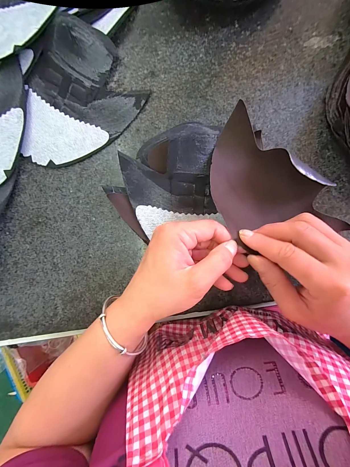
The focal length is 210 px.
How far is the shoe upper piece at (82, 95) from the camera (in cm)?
26.7
